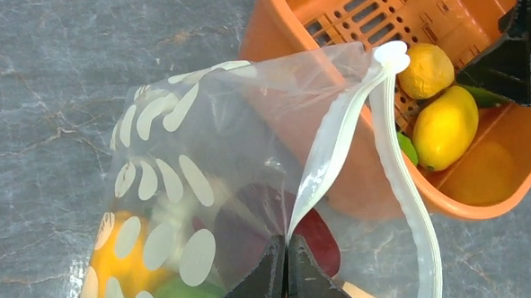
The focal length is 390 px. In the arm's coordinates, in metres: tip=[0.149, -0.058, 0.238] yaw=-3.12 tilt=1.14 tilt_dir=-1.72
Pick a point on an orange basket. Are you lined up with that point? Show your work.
Orange basket: pixel (313, 13)
Where the gripper would land if lowered vertically: (200, 270)
Offset right in the image ≈ 0.106 m
Offset up in the image ≈ 0.285 m
Image right, in the arm's axes = (cos(yaw), sin(yaw)) = (cos(-3.12), sin(-3.12)) = (-1.000, -0.022)
Image up, in the arm's axes = (-sin(yaw), cos(yaw)) = (0.022, -1.000)
Move = offset right × image right + offset up × image up = 0.106 × (-1.000, -0.022) + 0.285 × (0.022, -1.000) = (-0.100, -0.287) m
Target = tip + move = (0.149, -0.058) + (-0.100, -0.287) = (0.049, -0.345) m
Distance to move = √((-0.100)² + (-0.287)²) = 0.304 m
Lined up (within 0.02 m)? 0.304 ≥ 0.02, so no
